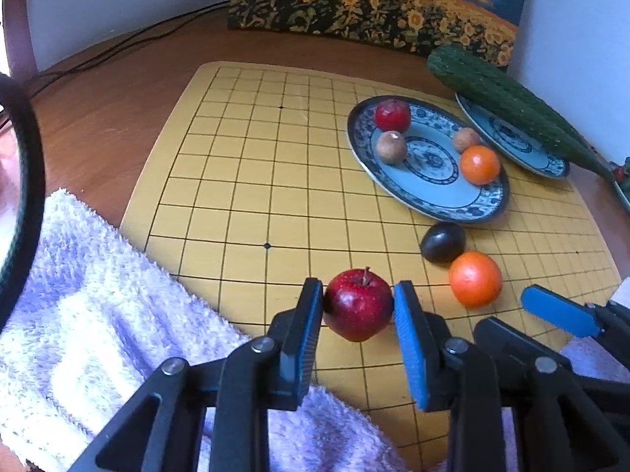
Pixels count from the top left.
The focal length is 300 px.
Suppose a cable pulls the dark fruit near (442, 244) and the red apple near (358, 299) toward the lens at the same speed. Does the red apple arrive first?
Yes
Counting pixel columns from the left edge, does the dark fruit near (442, 244) come after the middle column?
Yes
With a depth crop keeping only points closer than some threshold, which of the red apple or the dark fruit near (442, 244) could be kept while the other is removed?
The red apple
